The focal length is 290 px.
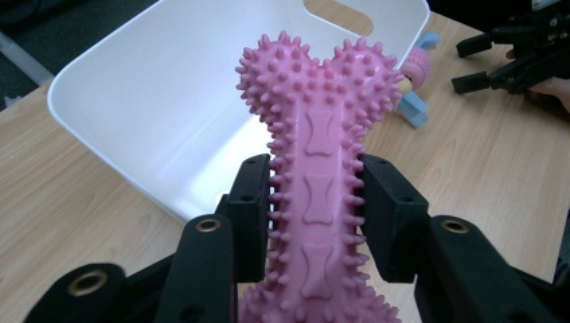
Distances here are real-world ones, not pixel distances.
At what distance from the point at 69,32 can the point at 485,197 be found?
1.693m

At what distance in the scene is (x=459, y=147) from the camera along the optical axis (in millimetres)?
347

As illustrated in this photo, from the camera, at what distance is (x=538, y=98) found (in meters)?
0.378

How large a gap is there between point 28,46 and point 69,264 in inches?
58.81

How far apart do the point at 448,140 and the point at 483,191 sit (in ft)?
0.229

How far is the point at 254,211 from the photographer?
70 mm

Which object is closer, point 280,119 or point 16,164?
point 280,119

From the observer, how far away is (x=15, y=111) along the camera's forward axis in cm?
34.1

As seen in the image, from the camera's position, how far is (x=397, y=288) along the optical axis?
269 millimetres

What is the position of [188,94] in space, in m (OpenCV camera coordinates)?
(-0.098, -0.069, 0.302)

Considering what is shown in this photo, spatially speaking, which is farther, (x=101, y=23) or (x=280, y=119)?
(x=101, y=23)

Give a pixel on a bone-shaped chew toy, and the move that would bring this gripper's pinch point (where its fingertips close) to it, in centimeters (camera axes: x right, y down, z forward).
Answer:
(316, 155), offset (-0.1, -0.8, -3.0)

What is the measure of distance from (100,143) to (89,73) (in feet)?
0.174

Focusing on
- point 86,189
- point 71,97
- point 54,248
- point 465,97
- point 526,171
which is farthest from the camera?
point 465,97

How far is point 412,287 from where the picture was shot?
270 mm

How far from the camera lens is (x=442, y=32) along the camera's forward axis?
17.82 inches

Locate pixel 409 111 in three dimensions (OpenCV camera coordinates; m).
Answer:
(0.148, -0.059, 0.341)

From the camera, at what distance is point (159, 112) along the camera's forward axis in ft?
0.913
